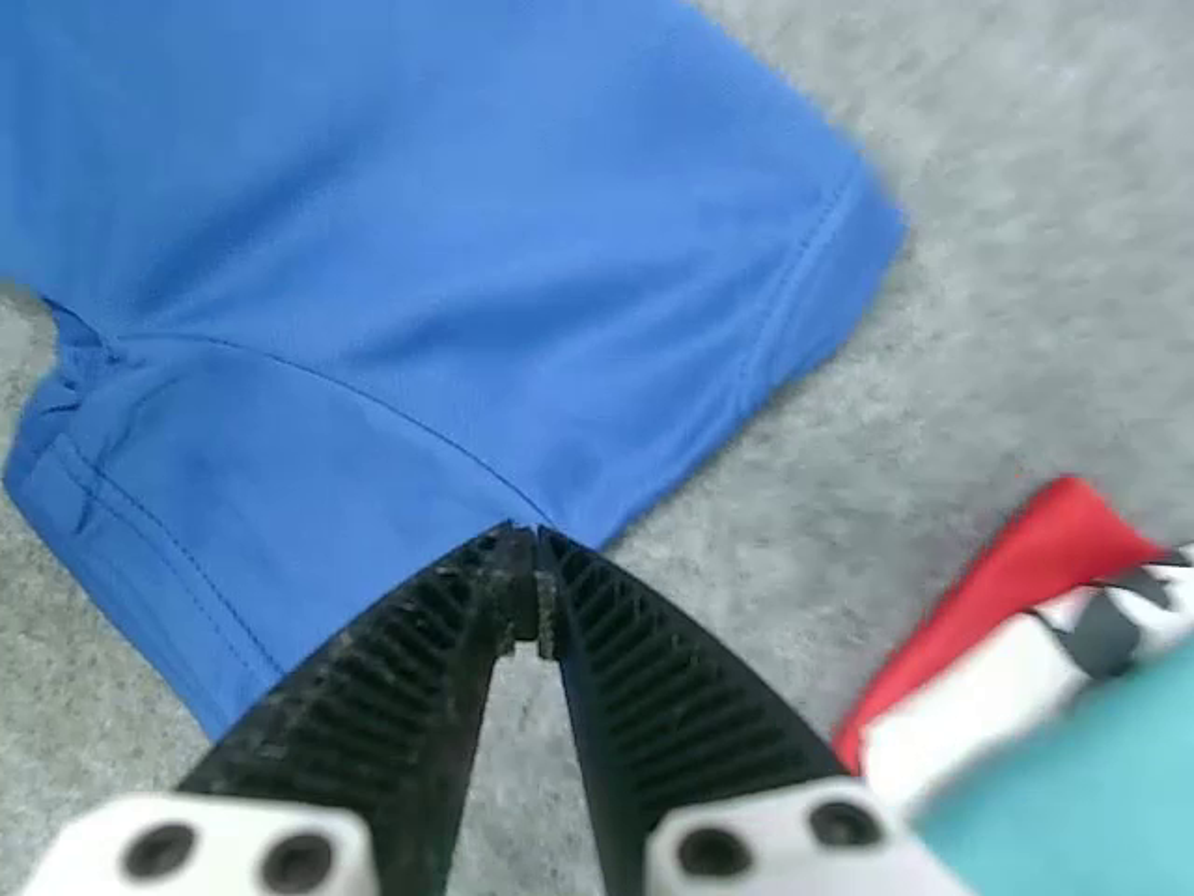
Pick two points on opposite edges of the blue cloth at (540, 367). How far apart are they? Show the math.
Real span ≈ 19.6 cm
Edge pixels: (58, 367), (810, 367)
Apparent span = 810 − 58 = 752 px
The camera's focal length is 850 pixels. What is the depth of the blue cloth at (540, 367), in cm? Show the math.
Depth = focal length × real span / apparent span = 850 × 19.6 / 752 = 22.2 cm
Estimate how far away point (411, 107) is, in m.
0.212
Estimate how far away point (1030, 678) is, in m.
0.233
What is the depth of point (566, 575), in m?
0.124
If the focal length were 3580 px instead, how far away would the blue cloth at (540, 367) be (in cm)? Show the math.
Depth = focal length × real span / apparent span = 3580 × 19.6 / 752 = 93.3 cm
